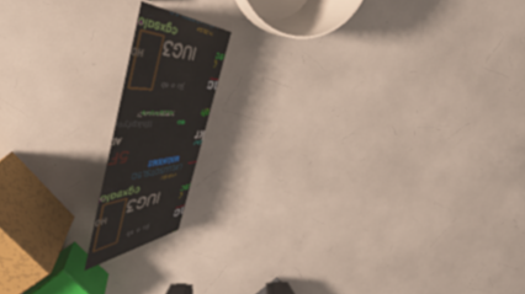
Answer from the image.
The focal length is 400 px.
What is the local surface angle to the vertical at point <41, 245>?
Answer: 0 deg
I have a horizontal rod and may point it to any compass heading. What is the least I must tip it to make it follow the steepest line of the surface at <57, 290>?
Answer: 0 deg
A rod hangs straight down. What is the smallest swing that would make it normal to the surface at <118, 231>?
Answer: 49 deg
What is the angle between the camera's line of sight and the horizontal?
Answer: 68 deg
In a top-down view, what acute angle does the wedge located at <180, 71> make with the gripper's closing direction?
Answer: 74 deg
